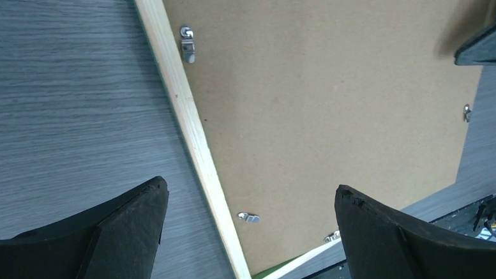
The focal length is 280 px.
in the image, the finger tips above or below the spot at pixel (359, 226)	above
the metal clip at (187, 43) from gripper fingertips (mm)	116
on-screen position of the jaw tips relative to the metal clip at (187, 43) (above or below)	below
